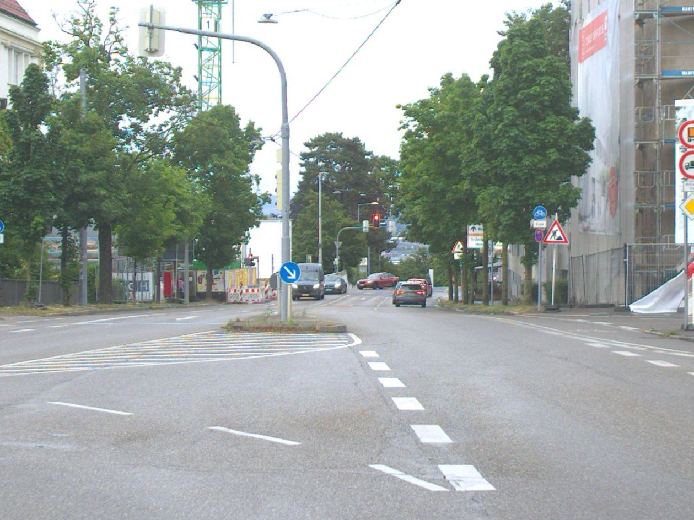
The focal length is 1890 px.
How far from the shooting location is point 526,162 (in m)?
59.4

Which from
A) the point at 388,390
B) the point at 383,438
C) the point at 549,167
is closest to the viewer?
the point at 383,438

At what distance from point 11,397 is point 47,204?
1717 inches

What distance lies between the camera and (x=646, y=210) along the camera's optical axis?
2355 inches

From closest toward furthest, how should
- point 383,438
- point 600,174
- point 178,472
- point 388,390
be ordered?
point 178,472, point 383,438, point 388,390, point 600,174

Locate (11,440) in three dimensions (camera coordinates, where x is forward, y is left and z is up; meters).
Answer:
(14.52, 2.58, -1.39)

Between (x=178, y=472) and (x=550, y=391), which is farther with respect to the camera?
(x=550, y=391)

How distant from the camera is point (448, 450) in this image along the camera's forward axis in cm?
1419

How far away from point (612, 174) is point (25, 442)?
54273 millimetres

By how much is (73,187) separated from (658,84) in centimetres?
1938

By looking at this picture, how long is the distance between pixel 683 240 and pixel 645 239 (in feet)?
6.57

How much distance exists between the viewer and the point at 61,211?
61.1 metres

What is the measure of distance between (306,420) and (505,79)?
175ft

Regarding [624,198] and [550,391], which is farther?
[624,198]

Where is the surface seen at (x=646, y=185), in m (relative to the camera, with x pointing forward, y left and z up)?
(59.93, -9.49, 2.34)

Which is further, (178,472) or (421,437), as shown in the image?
(421,437)

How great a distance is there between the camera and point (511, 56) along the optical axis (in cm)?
6840

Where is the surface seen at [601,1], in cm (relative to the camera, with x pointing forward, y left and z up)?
(7069, -949, 959)

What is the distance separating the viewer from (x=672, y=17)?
62.0 meters

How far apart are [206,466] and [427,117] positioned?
217 ft

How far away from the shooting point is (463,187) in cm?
7755

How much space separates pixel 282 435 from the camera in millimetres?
15191

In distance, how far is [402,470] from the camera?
12.9 metres
